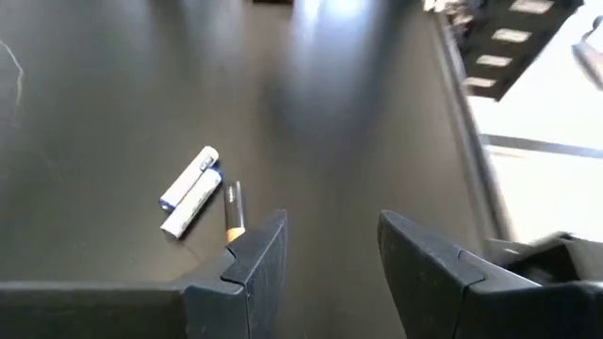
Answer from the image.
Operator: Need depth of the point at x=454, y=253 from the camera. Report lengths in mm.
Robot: Approximately 72 millimetres.
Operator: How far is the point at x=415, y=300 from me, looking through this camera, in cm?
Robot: Its depth is about 7.7 centimetres.
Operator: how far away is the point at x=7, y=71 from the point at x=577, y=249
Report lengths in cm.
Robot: About 35.1 centimetres apart.
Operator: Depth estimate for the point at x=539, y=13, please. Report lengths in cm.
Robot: The depth is 38.9 centimetres.
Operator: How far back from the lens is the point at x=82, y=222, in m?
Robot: It's roughly 0.154 metres from the lens.
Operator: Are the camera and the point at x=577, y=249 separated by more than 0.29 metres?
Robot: No.
